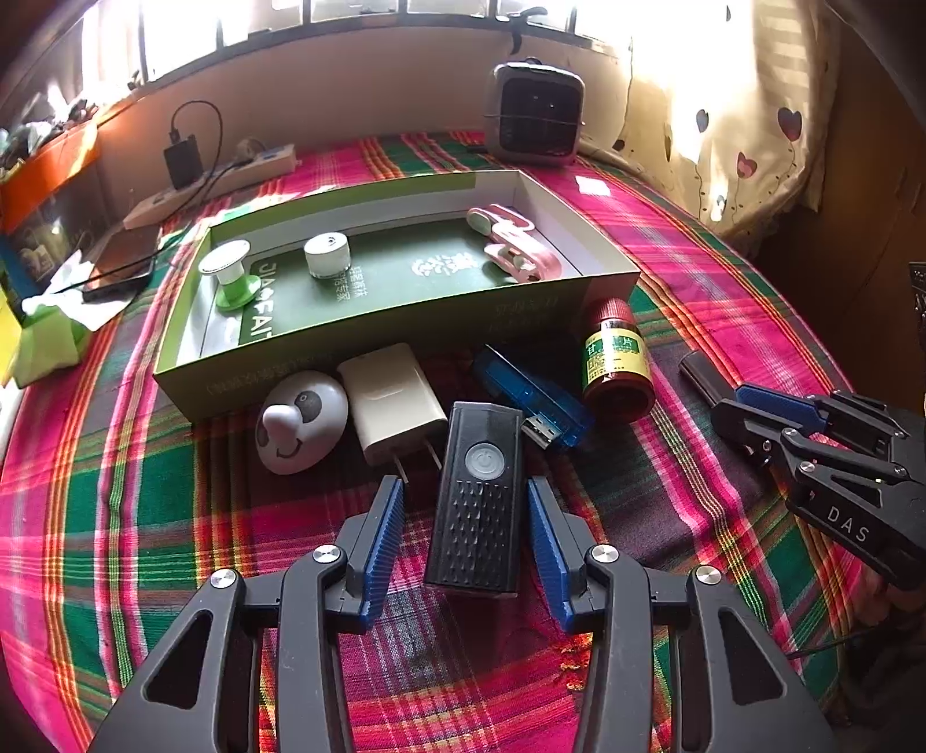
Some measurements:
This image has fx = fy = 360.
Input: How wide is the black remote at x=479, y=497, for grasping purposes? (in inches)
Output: Roughly 1.1 inches.
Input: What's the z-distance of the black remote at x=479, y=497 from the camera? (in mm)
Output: Roughly 106 millimetres.
